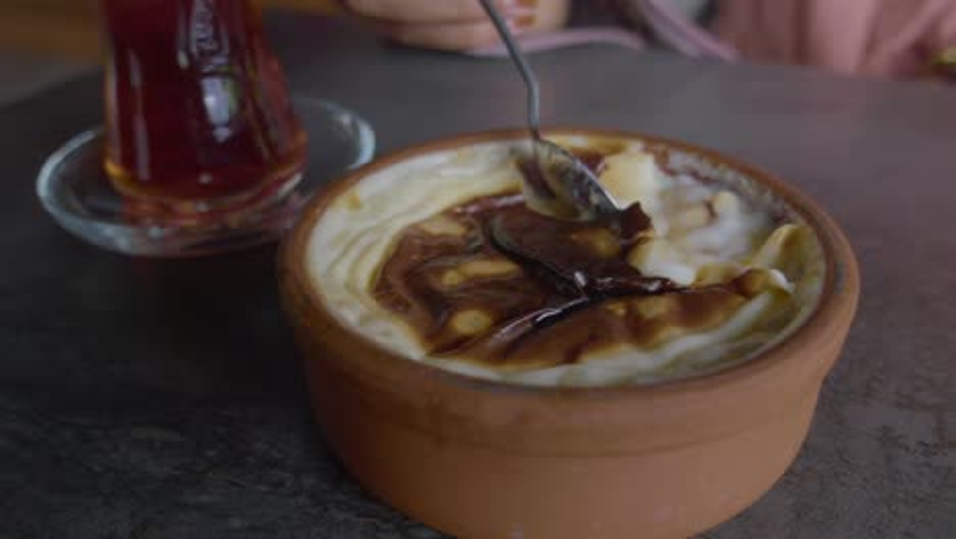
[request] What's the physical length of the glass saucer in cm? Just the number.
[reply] 10.1
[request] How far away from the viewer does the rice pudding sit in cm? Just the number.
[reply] 35.1
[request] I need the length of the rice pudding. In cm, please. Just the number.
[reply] 12.3
